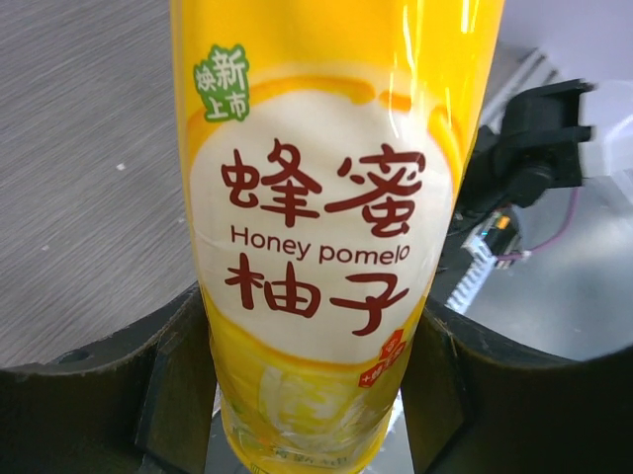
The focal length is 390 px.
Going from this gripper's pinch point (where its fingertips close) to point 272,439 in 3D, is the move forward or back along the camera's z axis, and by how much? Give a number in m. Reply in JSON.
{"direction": "back", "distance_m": 0.039}

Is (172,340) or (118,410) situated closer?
(118,410)

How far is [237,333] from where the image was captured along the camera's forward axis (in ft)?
0.299

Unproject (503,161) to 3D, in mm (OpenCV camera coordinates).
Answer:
(163, -68, 338)

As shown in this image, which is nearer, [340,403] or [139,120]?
[340,403]

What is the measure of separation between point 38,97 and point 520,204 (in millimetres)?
410

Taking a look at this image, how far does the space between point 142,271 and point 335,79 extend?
27.6cm

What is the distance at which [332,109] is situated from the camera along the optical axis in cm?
6.2

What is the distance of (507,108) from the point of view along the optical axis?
349mm

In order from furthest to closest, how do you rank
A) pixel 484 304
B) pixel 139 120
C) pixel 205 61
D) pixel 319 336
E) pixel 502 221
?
1. pixel 502 221
2. pixel 484 304
3. pixel 139 120
4. pixel 319 336
5. pixel 205 61

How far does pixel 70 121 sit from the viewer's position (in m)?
0.299

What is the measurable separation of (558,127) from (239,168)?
1.056 ft

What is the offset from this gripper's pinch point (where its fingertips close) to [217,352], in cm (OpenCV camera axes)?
(-2.4, 1.2, -4.6)

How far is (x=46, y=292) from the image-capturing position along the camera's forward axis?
268 mm

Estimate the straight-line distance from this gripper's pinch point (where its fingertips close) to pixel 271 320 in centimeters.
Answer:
6.5

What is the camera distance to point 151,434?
0.258 ft

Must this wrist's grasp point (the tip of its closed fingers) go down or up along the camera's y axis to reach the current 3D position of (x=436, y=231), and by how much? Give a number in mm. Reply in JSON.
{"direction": "up", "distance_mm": 20}

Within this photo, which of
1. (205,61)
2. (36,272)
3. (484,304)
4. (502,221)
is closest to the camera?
(205,61)

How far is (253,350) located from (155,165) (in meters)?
0.269

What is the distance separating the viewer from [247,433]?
113 millimetres

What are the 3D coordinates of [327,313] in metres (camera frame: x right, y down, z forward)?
(0.002, 0.016, 0.081)

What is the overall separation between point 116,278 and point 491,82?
0.511 m

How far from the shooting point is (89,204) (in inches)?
11.47

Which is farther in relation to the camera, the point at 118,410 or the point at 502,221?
the point at 502,221

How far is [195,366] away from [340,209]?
0.221ft

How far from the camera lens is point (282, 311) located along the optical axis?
0.083 metres

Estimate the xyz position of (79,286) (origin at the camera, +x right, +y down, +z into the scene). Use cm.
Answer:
(-17.1, 3.4, 27.6)
